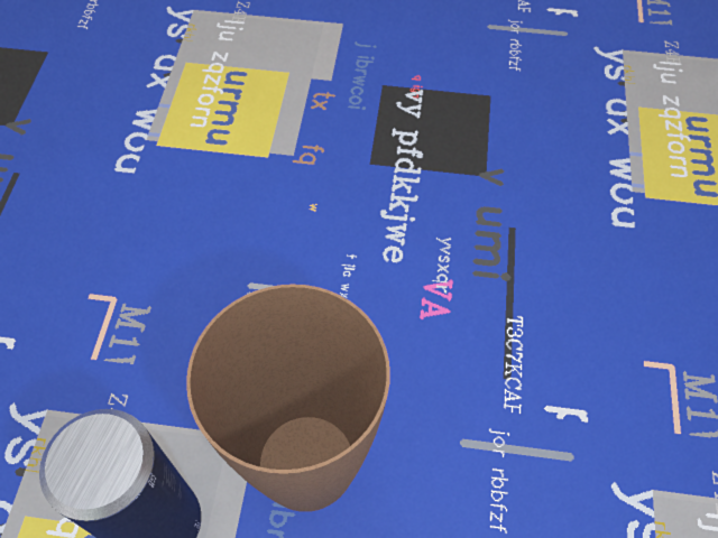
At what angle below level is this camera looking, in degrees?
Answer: approx. 59°
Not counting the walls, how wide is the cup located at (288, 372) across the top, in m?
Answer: approx. 0.093 m
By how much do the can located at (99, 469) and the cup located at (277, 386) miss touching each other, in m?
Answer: approx. 0.024 m
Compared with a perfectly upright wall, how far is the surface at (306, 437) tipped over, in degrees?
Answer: approx. 90°
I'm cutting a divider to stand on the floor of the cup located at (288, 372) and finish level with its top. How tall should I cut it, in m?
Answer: approx. 0.147 m
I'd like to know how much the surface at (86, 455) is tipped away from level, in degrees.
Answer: approx. 0°
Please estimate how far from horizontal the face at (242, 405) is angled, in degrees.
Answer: approx. 83°
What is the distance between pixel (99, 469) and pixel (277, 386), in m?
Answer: approx. 0.133 m
